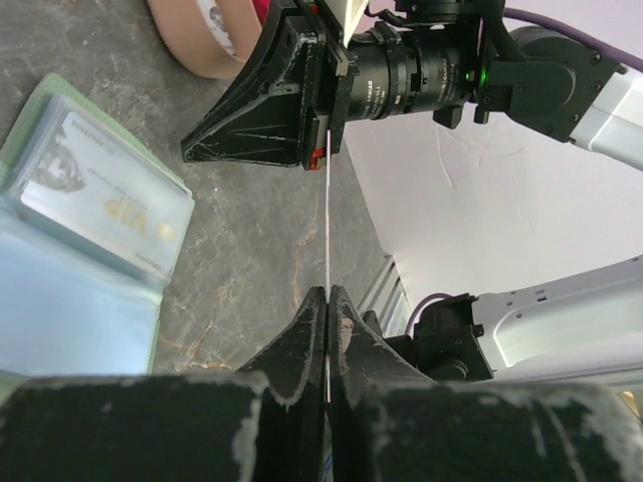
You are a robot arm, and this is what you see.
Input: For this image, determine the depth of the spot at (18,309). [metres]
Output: About 0.182 metres.
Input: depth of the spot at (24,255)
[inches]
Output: About 7.5 inches.
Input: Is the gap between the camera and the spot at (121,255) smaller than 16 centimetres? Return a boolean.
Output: False
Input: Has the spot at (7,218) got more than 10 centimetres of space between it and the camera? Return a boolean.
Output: True
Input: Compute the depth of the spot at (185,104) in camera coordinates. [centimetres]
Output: About 33.9 centimetres.
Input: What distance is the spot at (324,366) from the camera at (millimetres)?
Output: About 84 millimetres.
